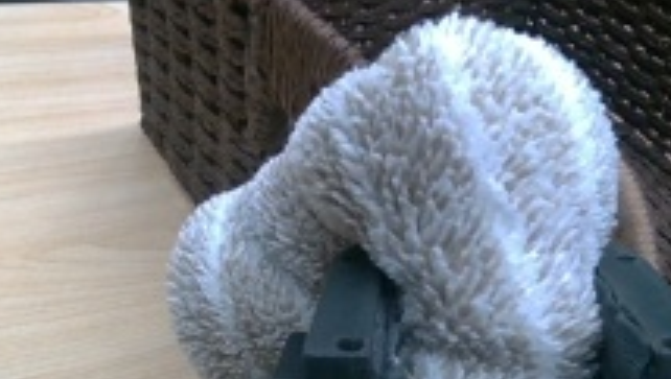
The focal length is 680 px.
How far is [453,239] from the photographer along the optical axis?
0.286 feet

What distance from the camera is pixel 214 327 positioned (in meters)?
0.121

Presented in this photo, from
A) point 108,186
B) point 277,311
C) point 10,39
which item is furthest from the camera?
point 10,39

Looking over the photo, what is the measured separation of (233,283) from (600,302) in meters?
0.061

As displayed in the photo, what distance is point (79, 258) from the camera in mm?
269

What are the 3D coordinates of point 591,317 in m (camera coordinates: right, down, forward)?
(0.033, 0.017, 0.084)

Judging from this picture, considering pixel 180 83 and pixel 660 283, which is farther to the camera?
pixel 180 83

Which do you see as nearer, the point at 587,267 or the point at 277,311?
the point at 587,267

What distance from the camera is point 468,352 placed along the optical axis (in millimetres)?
85

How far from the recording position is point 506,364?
0.083 m

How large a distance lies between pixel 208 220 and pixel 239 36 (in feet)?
0.338

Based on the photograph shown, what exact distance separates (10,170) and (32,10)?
17.3 cm

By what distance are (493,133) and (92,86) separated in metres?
0.328

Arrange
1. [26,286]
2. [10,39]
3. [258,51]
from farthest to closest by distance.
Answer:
1. [10,39]
2. [26,286]
3. [258,51]

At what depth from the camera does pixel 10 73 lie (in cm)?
37.6

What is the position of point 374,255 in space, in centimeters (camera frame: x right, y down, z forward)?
(0.6, 0.9, 9.4)

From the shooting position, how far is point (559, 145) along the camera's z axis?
0.090 meters

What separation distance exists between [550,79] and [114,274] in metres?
0.211

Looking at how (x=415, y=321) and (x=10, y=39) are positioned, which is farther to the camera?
(x=10, y=39)

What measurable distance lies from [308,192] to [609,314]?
0.045m

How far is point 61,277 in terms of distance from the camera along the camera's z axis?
26.0cm

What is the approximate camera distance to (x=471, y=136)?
88 mm

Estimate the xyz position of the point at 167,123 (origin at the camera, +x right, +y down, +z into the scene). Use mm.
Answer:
(-71, -27, 307)
